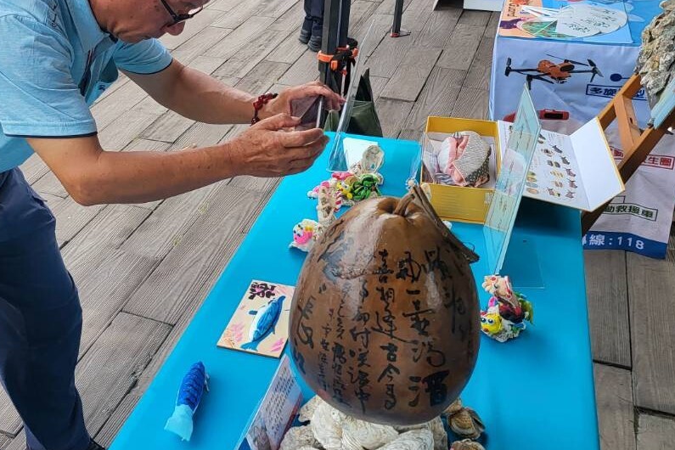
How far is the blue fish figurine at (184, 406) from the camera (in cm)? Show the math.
Edge pixels: (201, 362), (176, 436)
Physical span ≈ 13.1 cm
Span in the image = sqrt((201 - 176)^2 + (436 - 362)^2) = 78 px
Focal length ≈ 790 px
Depth = focal length * physical span / span in the image = 790 * 13.1 / 78 = 132.7 cm
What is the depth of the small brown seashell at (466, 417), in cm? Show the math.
Edge pixels: (448, 407), (480, 439)
Physical span ≈ 7.1 cm
Span in the image = sqrt((480 - 448)^2 + (439 - 407)^2) = 45 px
Depth = focal length * physical span / span in the image = 790 * 7.1 / 45 = 124.6 cm
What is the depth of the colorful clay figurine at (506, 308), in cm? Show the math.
Edge pixels: (505, 275), (505, 342)
Physical span ≈ 12.6 cm
Span in the image = 342 - 275 = 67 px
Depth = focal length * physical span / span in the image = 790 * 12.6 / 67 = 148.6 cm
